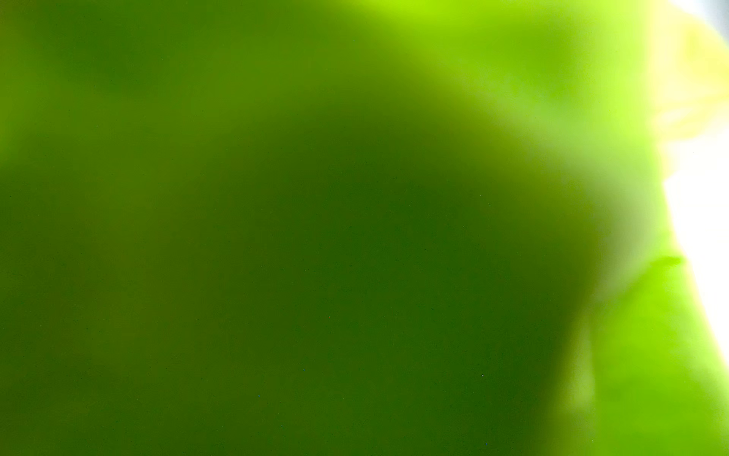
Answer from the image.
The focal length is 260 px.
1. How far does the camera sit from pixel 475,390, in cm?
2.4 centimeters
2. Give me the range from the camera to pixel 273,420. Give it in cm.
3.1 centimeters
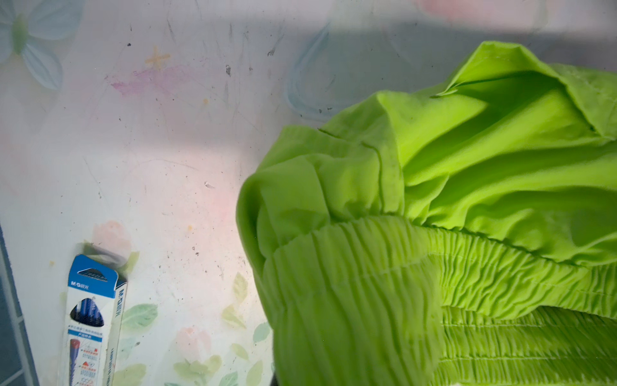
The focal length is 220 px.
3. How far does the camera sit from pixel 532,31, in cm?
19.4 centimeters
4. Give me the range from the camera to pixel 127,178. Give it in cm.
21.5 centimeters
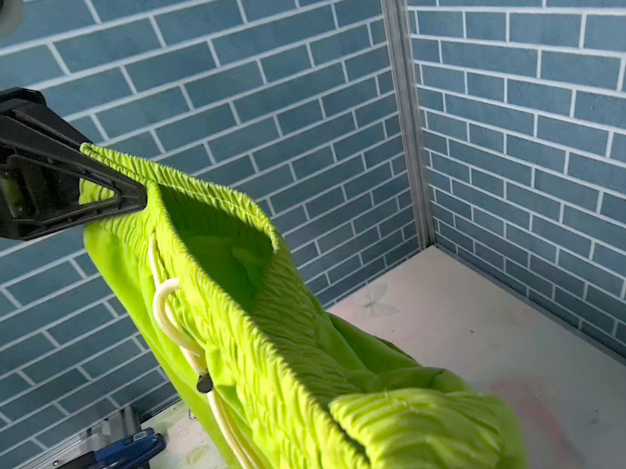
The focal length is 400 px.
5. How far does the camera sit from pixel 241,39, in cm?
72.1 centimeters
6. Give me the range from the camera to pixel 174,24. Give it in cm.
68.1 centimeters
